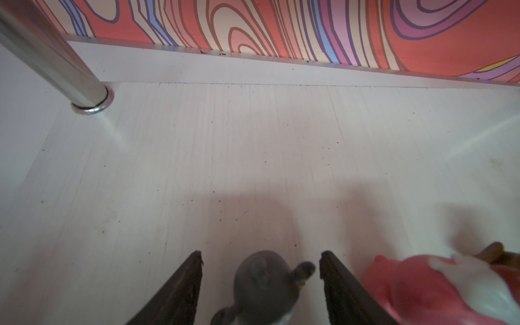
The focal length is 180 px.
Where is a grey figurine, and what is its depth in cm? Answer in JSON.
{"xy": [264, 284], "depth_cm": 7.1}
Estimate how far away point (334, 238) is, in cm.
12.2
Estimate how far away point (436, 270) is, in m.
0.073
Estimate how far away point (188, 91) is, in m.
0.166
